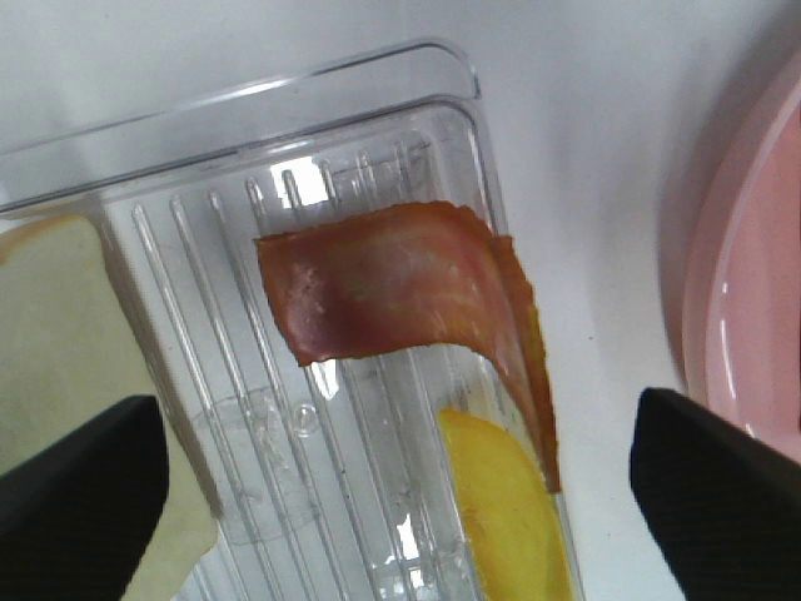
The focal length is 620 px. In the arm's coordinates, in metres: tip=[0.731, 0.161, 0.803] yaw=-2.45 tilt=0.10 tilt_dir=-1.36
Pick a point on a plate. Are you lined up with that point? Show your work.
Plate: pixel (744, 268)
Where the gripper would land: (384, 326)
Gap right in the picture ≈ 0.106 m
Gap up in the picture ≈ 0.017 m
Picture right, in the arm's axes = (cos(yaw), sin(yaw)) = (cos(-2.45), sin(-2.45)) = (-0.770, -0.638)
Picture up, in the arm's axes = (-sin(yaw), cos(yaw)) = (0.638, -0.770)
Move = gap right · picture right + gap up · picture up = 0.106 · (-0.770, -0.638) + 0.017 · (0.638, -0.770) = (-0.071, -0.081) m
Target = tip + move = (0.731, 0.161) + (-0.071, -0.081) = (0.660, 0.080) m
Length of the move = √((-0.071)² + (-0.081)²) = 0.108 m
Lined up (within 0.02 m)? 0.108 ≥ 0.02, so no
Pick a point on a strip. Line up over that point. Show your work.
Strip: pixel (416, 274)
Where the gripper would land: (384, 326)
Gap right in the picture ≈ 0.009 m
Gap up in the picture ≈ 0.017 m
Picture right, in the arm's axes = (cos(yaw), sin(yaw)) = (cos(-2.45), sin(-2.45)) = (-0.770, -0.638)
Picture up, in the arm's axes = (-sin(yaw), cos(yaw)) = (0.638, -0.770)
Move = gap right · picture right + gap up · picture up = 0.009 · (-0.770, -0.638) + 0.017 · (0.638, -0.770) = (0.004, -0.019) m
Target = tip + move = (0.731, 0.161) + (0.004, -0.019) = (0.735, 0.142) m
Length of the move = √(0.004² + (-0.019)²) = 0.019 m
Lined up to begin with (within 0.02 m)? 0.019 < 0.02, so yes
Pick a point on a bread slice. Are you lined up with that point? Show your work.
Bread slice: pixel (70, 351)
Where the gripper would land: (384, 326)
Gap right in the picture ≈ -0.076 m
Gap up in the picture ≈ 0.003 m
Picture right, in the arm's axes = (cos(yaw), sin(yaw)) = (cos(-2.45), sin(-2.45)) = (-0.770, -0.638)
Picture up, in the arm's axes = (-sin(yaw), cos(yaw)) = (0.638, -0.770)
Move = gap right · picture right + gap up · picture up = -0.076 · (-0.770, -0.638) + 0.003 · (0.638, -0.770) = (0.060, 0.046) m
Target = tip + move = (0.731, 0.161) + (0.060, 0.046) = (0.791, 0.207) m
Length of the move = √(0.060² + 0.046²) = 0.076 m
Lined up (within 0.02 m)? 0.076 ≥ 0.02, so no
